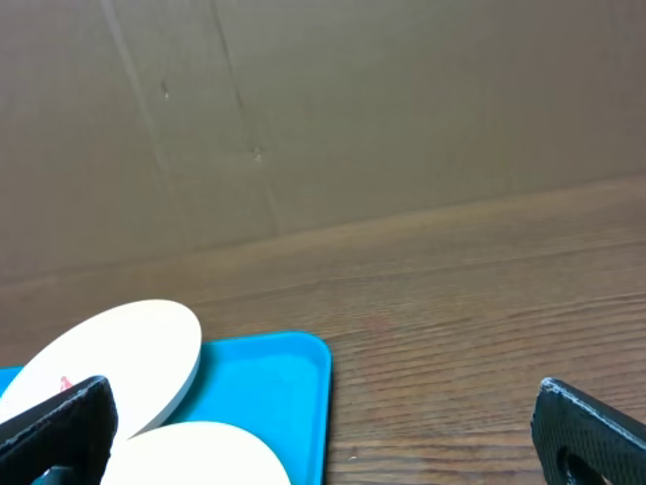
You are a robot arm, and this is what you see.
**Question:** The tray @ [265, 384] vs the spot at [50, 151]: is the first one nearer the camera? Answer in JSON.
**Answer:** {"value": true}

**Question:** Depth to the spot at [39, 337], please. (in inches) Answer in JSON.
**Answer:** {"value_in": 21.1}

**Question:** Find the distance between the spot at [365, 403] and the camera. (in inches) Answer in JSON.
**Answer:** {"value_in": 12.9}

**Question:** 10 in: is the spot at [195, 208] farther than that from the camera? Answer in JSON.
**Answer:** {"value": true}

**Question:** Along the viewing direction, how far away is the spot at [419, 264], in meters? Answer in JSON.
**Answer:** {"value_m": 0.486}

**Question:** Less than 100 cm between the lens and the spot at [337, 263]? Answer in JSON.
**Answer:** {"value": true}

